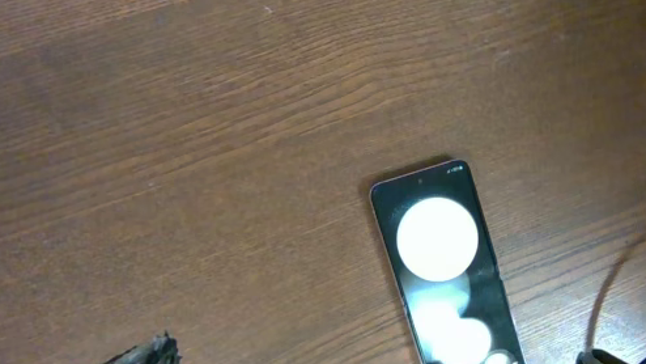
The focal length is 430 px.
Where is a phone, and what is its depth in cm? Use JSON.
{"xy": [425, 202], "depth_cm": 28.5}
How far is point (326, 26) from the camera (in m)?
0.283
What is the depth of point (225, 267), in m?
0.273
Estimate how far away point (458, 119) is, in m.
0.296
